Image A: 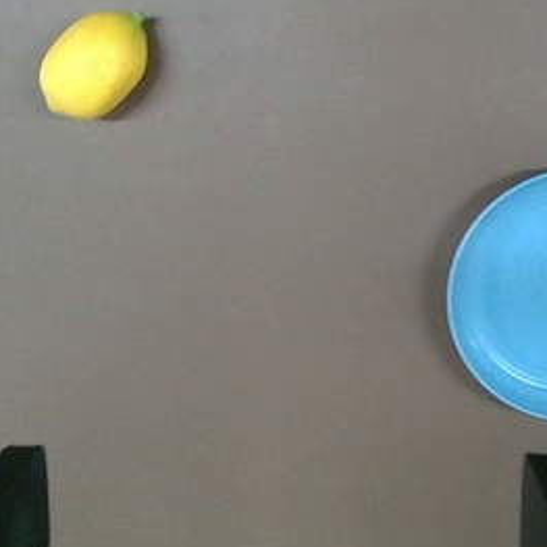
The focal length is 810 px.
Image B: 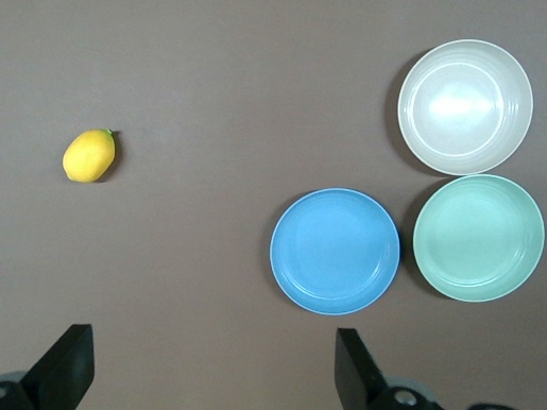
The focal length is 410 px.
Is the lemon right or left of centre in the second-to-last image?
left
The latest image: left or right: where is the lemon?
left
